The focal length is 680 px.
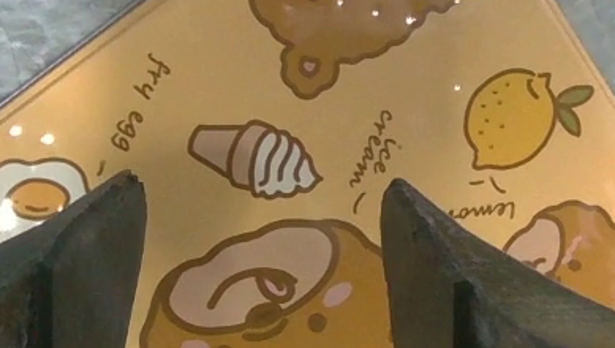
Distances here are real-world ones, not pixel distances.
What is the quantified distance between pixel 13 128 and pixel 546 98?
15.5 cm

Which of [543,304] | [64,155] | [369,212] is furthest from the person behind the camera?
[369,212]

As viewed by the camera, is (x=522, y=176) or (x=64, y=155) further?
(x=522, y=176)

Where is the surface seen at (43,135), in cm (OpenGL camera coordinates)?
(-7.2, 1.1, -18.4)

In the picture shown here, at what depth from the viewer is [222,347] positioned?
207 millimetres

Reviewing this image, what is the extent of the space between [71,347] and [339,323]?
121 mm

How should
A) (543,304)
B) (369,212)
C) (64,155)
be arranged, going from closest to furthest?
(543,304) → (64,155) → (369,212)

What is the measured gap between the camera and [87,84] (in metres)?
0.18

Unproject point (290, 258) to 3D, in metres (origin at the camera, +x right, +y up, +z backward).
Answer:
(-0.005, -0.024, -0.205)

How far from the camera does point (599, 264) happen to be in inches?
8.90

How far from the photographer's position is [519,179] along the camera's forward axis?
0.699ft

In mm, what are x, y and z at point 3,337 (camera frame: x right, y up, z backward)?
(-34, -18, -78)

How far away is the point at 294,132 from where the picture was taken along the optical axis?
196 millimetres

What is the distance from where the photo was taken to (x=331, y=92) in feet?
0.64

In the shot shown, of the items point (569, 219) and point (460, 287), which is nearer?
point (460, 287)

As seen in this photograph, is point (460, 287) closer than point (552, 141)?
Yes

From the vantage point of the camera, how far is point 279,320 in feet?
0.69

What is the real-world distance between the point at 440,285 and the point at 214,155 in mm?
111

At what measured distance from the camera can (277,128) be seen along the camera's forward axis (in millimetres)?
195

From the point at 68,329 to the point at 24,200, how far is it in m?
0.10

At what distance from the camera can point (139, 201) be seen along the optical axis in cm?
14.8

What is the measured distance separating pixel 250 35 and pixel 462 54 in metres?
0.06

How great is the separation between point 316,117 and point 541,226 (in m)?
0.08
